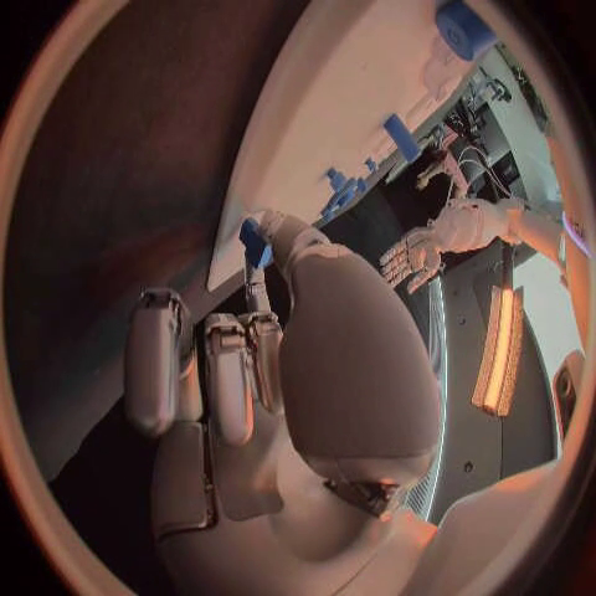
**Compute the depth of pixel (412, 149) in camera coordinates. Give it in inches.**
3.8 inches

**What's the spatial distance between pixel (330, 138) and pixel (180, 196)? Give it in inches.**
3.4 inches

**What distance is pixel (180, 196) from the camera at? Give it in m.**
0.063 metres

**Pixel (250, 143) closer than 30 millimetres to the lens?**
no

